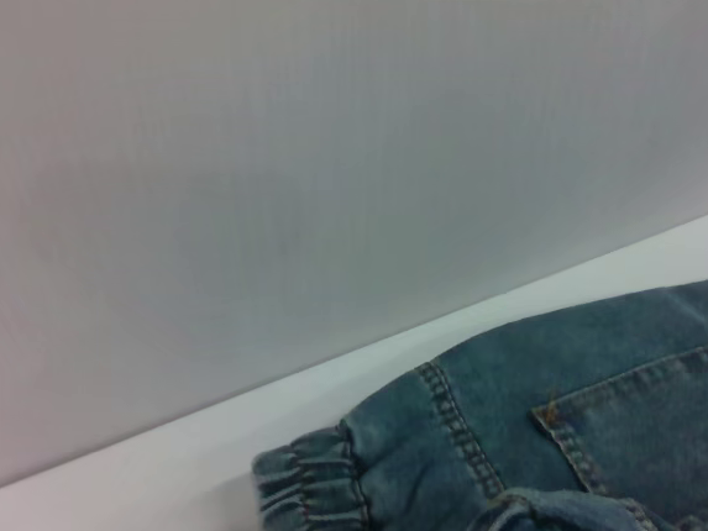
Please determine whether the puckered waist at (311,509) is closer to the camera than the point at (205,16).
No.
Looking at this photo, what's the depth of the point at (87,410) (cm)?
32.7 centimeters.
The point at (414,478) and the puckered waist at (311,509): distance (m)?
0.047 meters.
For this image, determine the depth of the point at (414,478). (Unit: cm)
33.1 centimeters.
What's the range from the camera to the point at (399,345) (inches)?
15.8 inches.
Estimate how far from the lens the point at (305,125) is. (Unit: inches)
10.8 inches.
